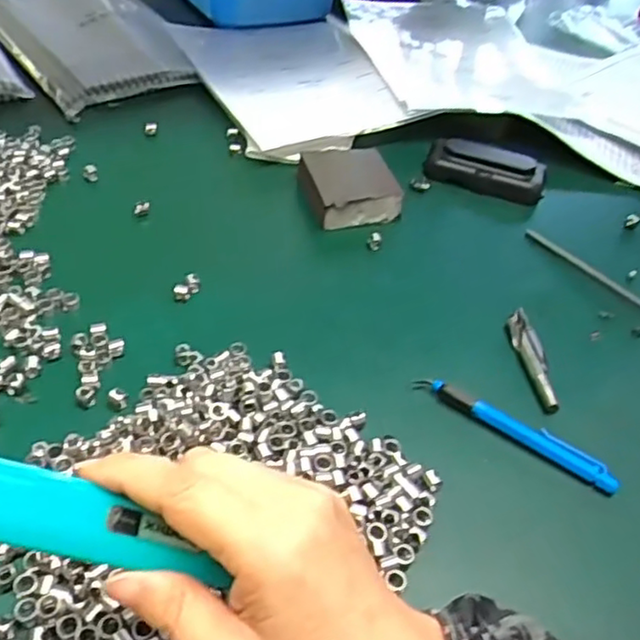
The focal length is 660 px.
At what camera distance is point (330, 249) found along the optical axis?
0.527 m

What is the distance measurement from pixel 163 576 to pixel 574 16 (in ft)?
3.244

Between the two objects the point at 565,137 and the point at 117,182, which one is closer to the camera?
the point at 117,182

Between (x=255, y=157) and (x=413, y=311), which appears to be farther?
(x=255, y=157)

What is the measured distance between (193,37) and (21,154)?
0.338 metres

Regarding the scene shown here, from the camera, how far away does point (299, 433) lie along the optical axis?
37.2 cm

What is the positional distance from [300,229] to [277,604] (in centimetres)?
38.2

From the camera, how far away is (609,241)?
0.604 metres

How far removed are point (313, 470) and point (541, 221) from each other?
0.458m

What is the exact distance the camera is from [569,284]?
0.513m

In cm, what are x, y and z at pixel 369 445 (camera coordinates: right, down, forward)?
(2.8, 7.1, 37.2)

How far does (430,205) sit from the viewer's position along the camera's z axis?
1.881 feet

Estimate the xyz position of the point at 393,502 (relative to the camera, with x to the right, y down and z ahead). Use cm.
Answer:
(3.8, 9.5, 34.4)

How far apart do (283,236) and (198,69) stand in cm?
26.1

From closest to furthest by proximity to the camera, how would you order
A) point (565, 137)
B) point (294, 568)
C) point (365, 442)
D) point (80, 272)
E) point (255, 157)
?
point (294, 568), point (365, 442), point (80, 272), point (255, 157), point (565, 137)

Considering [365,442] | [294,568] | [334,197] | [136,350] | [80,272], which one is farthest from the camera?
[334,197]

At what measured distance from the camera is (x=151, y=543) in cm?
22.1

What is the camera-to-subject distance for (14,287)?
0.434 meters

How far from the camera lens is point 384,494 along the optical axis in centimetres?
34.8

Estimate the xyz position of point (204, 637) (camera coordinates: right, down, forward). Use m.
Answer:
(-0.036, 0.100, 0.207)

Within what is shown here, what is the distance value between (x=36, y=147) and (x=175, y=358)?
0.271 meters

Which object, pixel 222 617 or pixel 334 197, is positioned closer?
pixel 222 617

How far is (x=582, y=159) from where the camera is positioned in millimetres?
661
